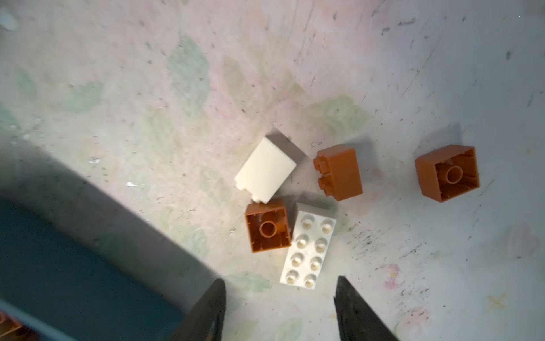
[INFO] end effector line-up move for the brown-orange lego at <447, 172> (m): right by 0.132; up by 0.026
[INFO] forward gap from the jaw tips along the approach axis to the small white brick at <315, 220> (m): 0.061
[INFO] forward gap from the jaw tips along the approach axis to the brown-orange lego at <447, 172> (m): 0.070
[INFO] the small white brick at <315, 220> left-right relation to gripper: right
